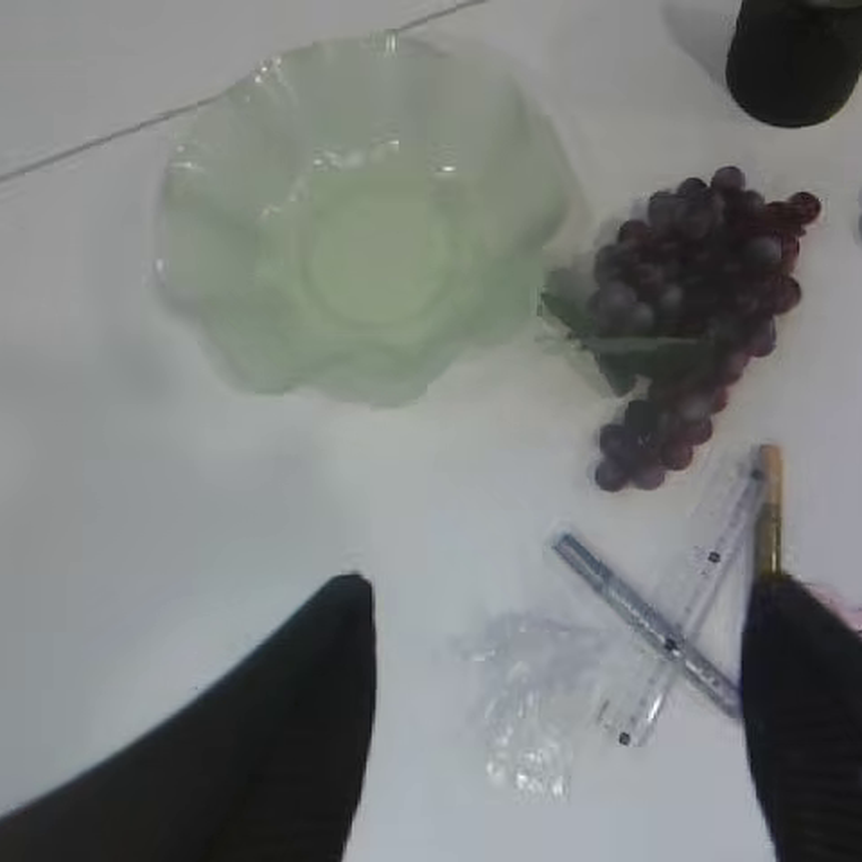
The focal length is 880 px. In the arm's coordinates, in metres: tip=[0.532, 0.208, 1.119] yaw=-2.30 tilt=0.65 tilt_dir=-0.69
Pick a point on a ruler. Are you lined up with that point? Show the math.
Ruler: at (686, 604)
Where the gripper would land if lowered straight down: (569, 653)
Gap right in the image ≈ 0.062 m
Gap up in the image ≈ 0.026 m
Image right, in the arm's axes = (cos(yaw), sin(yaw)) = (cos(-2.30), sin(-2.30)) = (-0.666, -0.746)
Image up, in the arm's axes = (-sin(yaw), cos(yaw)) = (0.746, -0.666)
Move = gap right * image right + gap up * image up = 0.062 * (-0.666, -0.746) + 0.026 * (0.746, -0.666) = (-0.022, -0.064) m
Target = tip + move = (0.532, 0.208) + (-0.022, -0.064) = (0.510, 0.144) m
Distance to move = sqrt((-0.022)^2 + (-0.064)^2) = 0.068 m
Lined up (within 0.02 m)? 0.068 >= 0.02, so no
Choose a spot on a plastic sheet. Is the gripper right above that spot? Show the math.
Plastic sheet: at (541, 699)
Where the gripper would land if lowered straight down: (569, 653)
Gap right in the image ≈ -0.013 m
Gap up in the image ≈ -0.023 m
Image right, in the arm's axes = (cos(yaw), sin(yaw)) = (cos(-2.30), sin(-2.30)) = (-0.666, -0.746)
Image up, in the arm's axes = (-sin(yaw), cos(yaw)) = (0.746, -0.666)
Move = gap right * image right + gap up * image up = -0.013 * (-0.666, -0.746) + (-0.023) * (0.746, -0.666) = (-0.008, 0.025) m
Target = tip + move = (0.532, 0.208) + (-0.008, 0.025) = (0.524, 0.233) m
Distance to move = sqrt((-0.008)^2 + 0.025^2) = 0.026 m
Lined up (within 0.02 m)? 0.026 >= 0.02, so no
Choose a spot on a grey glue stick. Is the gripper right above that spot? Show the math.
Grey glue stick: at (643, 620)
Where the gripper would land if lowered straight down: (569, 653)
Gap right in the image ≈ 0.038 m
Gap up in the image ≈ 0.017 m
Image right, in the arm's axes = (cos(yaw), sin(yaw)) = (cos(-2.30), sin(-2.30)) = (-0.666, -0.746)
Image up, in the arm's axes = (-sin(yaw), cos(yaw)) = (0.746, -0.666)
Move = gap right * image right + gap up * image up = 0.038 * (-0.666, -0.746) + 0.017 * (0.746, -0.666) = (-0.013, -0.040) m
Target = tip + move = (0.532, 0.208) + (-0.013, -0.040) = (0.519, 0.168) m
Distance to move = sqrt((-0.013)^2 + (-0.040)^2) = 0.042 m
Lined up (within 0.02 m)? 0.042 >= 0.02, so no
